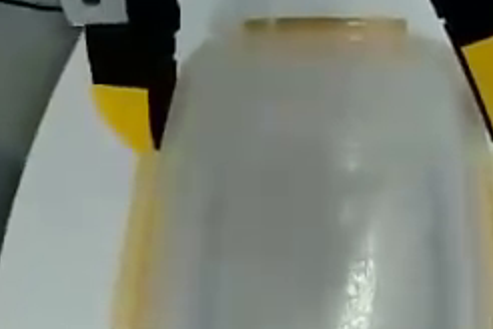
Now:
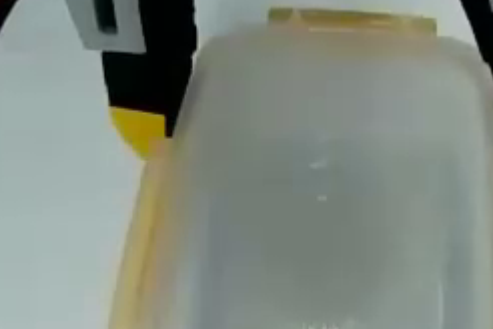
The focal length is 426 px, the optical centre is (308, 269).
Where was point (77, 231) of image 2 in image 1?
hidden
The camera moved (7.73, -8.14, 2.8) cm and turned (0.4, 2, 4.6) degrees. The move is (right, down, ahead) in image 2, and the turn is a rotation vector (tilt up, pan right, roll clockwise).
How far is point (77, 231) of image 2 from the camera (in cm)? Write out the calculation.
In image 1: hidden, so can't triangulate
Estimated depth ~ 19.2 cm
